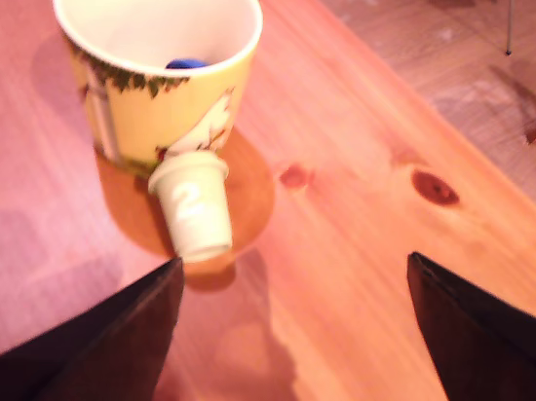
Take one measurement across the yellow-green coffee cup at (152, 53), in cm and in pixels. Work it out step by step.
True span: about 7.8 cm
Opposite edges: (76, 77), (262, 20)
Span in pixels = sqrt((262 - 76)^2 + (77 - 20)^2) = 195 px
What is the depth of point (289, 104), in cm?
27.2
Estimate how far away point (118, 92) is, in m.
0.17
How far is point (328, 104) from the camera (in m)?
0.28
